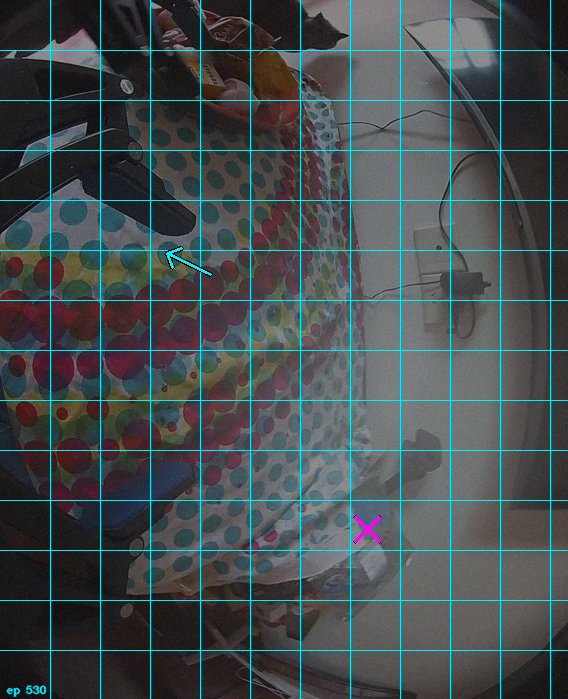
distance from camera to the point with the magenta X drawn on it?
Approximately 34.8 centimeters.

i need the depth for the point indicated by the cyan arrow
About 21.4 centimeters.

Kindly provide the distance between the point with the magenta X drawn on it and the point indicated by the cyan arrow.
Best guess: 47.4 centimeters.

